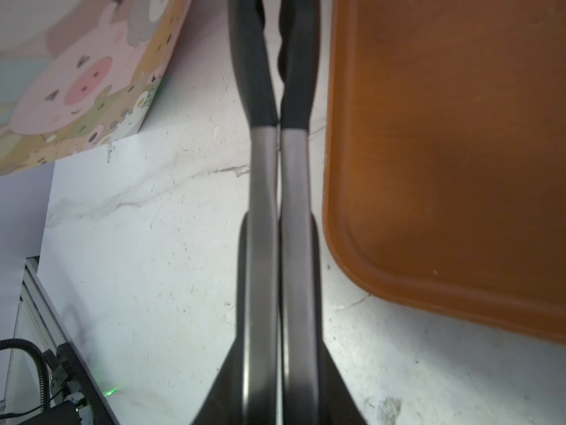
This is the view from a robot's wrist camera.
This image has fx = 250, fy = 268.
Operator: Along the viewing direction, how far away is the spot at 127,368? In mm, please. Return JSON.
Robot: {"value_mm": 251}
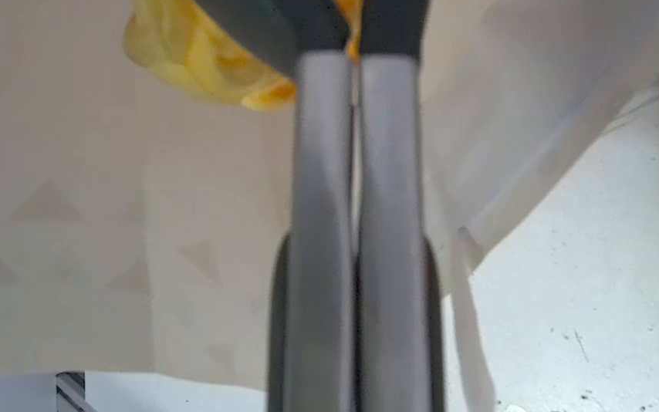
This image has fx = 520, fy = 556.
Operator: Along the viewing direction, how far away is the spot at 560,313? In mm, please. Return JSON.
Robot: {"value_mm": 207}
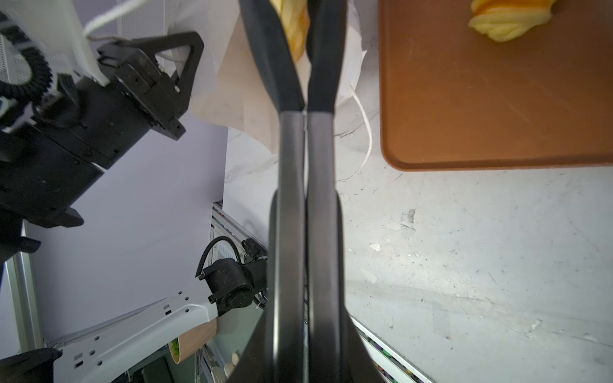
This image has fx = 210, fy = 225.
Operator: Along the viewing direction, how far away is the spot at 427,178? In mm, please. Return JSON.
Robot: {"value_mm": 271}
